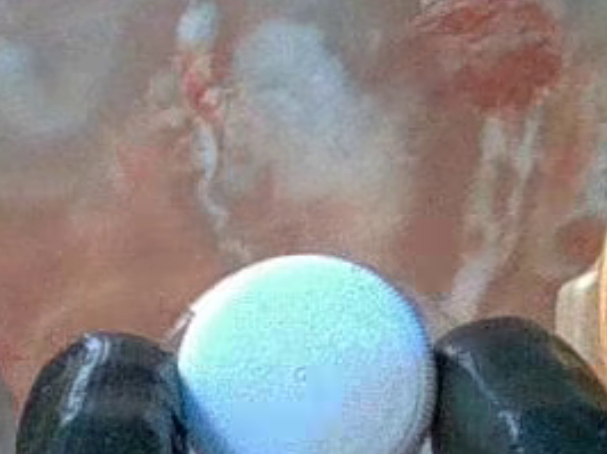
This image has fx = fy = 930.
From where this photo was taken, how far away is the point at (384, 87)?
About 25.9 centimeters.
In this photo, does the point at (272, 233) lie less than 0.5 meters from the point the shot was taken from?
Yes.
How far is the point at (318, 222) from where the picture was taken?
Maybe 24.8 centimeters.
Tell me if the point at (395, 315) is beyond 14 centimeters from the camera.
No.
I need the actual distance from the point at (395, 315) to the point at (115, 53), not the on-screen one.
Roughly 20.1 centimeters.
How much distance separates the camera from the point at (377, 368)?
It's about 9.6 centimeters away.
